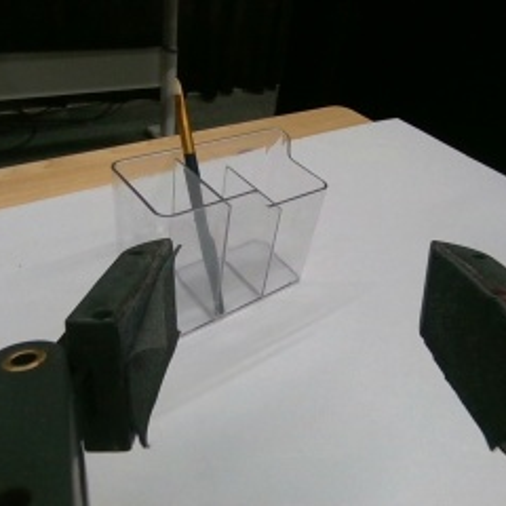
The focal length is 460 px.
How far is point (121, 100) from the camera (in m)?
2.15
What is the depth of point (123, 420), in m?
0.07
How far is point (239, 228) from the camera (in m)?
0.27
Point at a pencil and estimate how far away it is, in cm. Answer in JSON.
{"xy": [190, 161], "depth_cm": 28.2}
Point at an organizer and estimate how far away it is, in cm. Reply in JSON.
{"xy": [237, 213], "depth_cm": 25.7}
